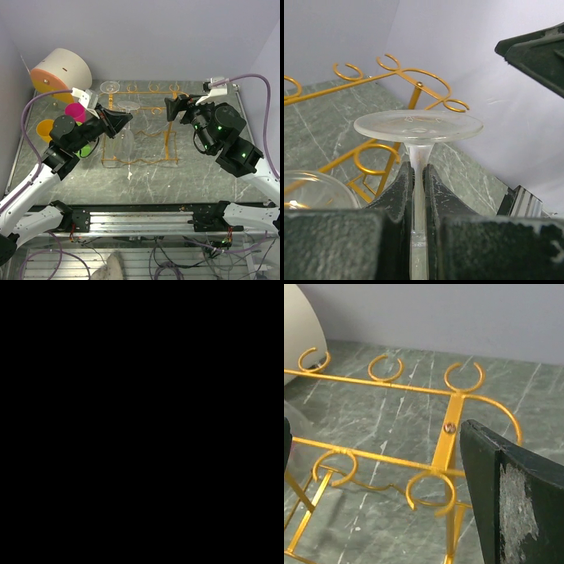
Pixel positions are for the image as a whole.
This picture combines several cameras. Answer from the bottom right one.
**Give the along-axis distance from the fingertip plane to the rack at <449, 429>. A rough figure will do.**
~5 cm

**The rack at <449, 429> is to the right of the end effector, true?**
yes

